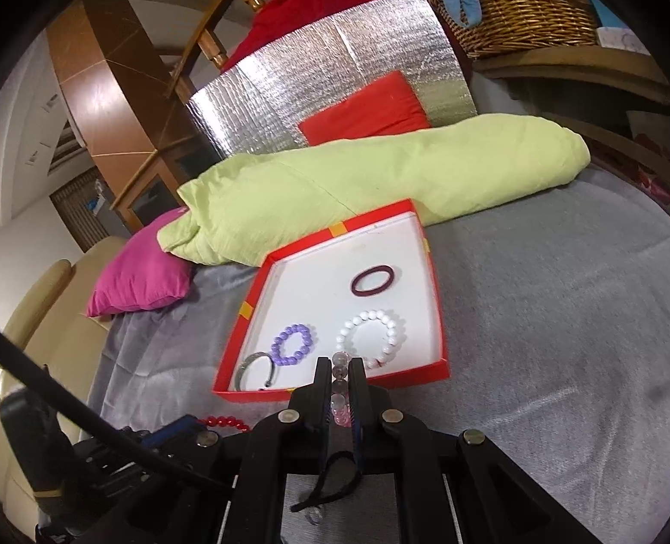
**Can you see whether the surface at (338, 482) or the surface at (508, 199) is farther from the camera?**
the surface at (508, 199)

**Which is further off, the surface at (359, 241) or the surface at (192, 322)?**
the surface at (192, 322)

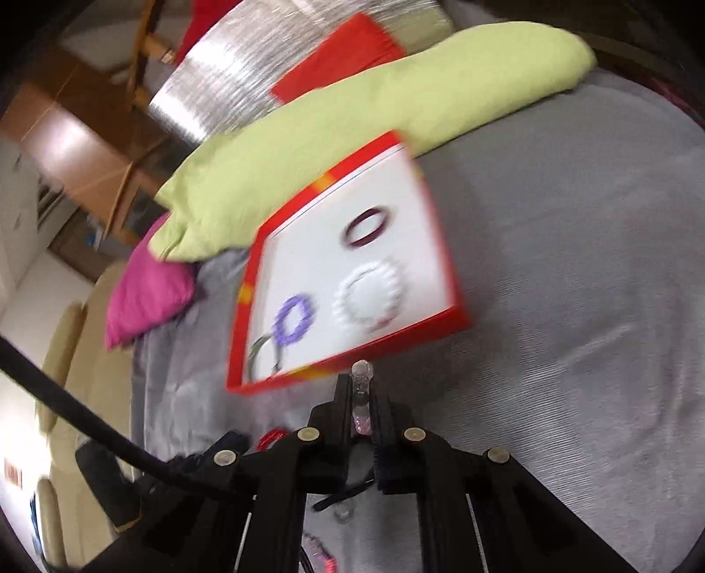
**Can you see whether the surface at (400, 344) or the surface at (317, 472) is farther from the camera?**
the surface at (400, 344)

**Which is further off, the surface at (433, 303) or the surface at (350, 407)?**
the surface at (433, 303)

